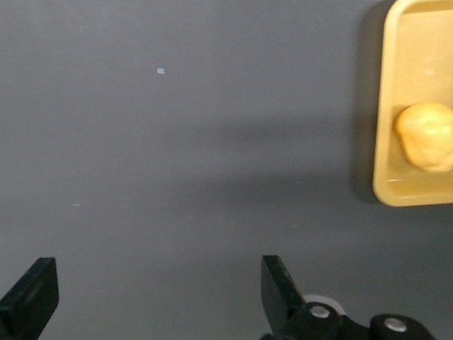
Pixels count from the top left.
Counting only the direction the gripper points, the potato is ahead of the jaw tips by 25 cm.
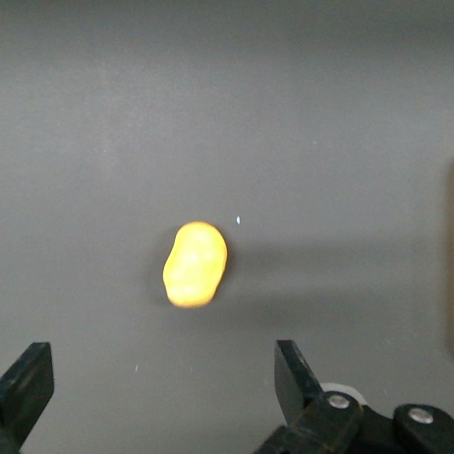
Counting only the direction the gripper points, the potato is ahead of the jaw tips by 23 cm.
